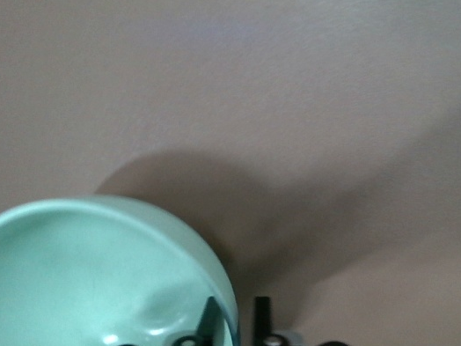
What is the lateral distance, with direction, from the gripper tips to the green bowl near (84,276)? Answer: About 3.4 inches left.
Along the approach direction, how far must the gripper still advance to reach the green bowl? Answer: Still 0.9 inches.
